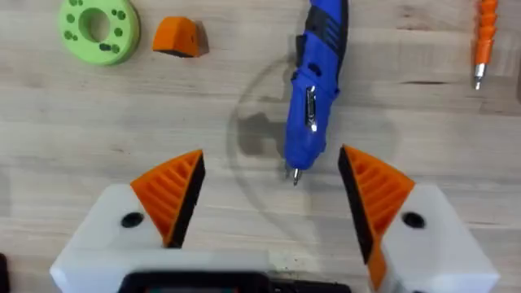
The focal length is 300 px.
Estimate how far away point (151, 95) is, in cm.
37.4
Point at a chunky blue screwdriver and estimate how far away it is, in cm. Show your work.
Position in the image: (313, 77)
Endpoints: (291, 88), (337, 94)
Apparent size = √((337 − 291)² + (94 − 88)²) = 46 px
True size ≈ 5.1 cm
Distance = focal length × true size ÷ apparent size = 300 × 5.1 ÷ 46 = 33.3 cm
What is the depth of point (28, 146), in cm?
39.9
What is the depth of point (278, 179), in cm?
38.6
